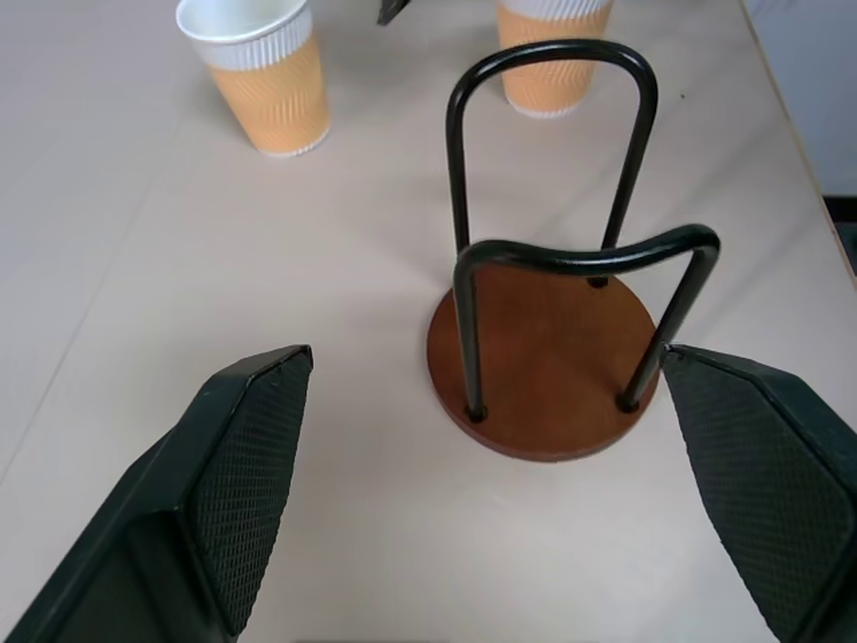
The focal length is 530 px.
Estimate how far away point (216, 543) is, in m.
0.064
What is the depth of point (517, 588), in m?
0.206
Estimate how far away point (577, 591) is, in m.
0.203
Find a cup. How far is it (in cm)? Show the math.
Pixel: (257, 46)
Edge pixels: (216, 82), (320, 62)
Span in the image = √((320 − 216)² + (82 − 62)²) = 106 px
Physical span ≈ 6.0 cm
Depth = focal length × physical span / span in the image = 530 × 6.0 / 106 = 30.0 cm
